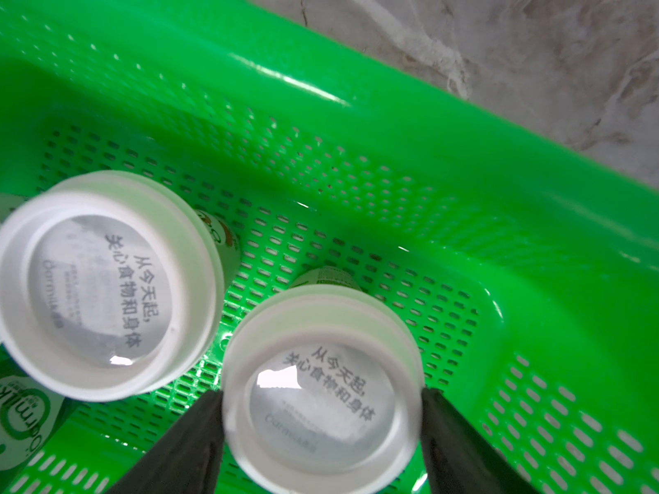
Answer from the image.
Is the camera more than 70 millimeters away from the surface at (413, 431)?
1: No
2: Yes
2
how far away is the surface at (509, 367) from the camera in this shot
1: 300 millimeters
2: 89 millimeters
3: 163 millimeters
4: 48 millimeters
3
What distance is the surface at (499, 21) from the camera at?
1: 213 millimeters
2: 151 millimeters
2
